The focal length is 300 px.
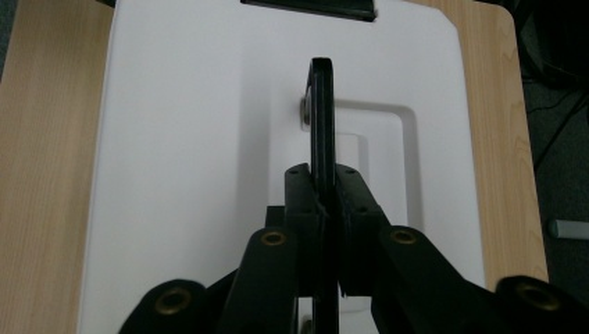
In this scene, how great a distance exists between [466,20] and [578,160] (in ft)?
4.312

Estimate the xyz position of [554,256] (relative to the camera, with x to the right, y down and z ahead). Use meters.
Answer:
(1.020, 0.352, 1.172)

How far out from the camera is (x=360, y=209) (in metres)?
0.078

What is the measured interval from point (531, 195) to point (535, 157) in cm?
109.4

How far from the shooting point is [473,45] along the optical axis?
16.23 inches

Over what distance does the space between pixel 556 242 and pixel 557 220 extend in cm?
9.5

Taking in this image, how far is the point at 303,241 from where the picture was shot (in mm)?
77

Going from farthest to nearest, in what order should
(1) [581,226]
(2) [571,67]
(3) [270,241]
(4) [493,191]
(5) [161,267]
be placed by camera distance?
(2) [571,67] → (1) [581,226] → (4) [493,191] → (5) [161,267] → (3) [270,241]

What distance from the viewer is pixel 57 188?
0.914 ft

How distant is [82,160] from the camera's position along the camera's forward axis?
0.287 meters

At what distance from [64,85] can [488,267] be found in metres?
0.503

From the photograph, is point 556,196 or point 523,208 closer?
point 523,208

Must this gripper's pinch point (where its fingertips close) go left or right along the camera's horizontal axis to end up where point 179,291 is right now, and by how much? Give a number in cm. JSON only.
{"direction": "left", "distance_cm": 3.1}

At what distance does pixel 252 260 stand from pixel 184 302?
1.5 centimetres

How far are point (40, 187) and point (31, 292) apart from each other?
92 millimetres

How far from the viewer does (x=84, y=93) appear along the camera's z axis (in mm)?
298

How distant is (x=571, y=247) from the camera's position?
119.5cm

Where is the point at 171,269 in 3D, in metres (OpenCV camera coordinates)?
(-0.056, 0.047, 0.138)

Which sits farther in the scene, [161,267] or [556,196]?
[556,196]

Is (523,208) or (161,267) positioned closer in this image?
(161,267)

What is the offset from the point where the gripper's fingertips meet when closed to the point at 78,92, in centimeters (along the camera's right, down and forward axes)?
(-22.3, -8.0, 18.5)

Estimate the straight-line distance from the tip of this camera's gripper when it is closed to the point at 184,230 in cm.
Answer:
7.3

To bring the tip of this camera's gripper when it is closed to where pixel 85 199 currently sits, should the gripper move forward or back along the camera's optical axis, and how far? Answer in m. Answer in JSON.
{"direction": "forward", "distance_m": 0.169}

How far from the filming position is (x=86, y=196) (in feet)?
0.926

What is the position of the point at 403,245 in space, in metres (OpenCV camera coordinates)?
(0.025, 0.018, 0.068)

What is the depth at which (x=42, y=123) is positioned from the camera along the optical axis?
0.286m

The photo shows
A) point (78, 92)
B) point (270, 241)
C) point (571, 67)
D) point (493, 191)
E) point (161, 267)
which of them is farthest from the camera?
point (571, 67)
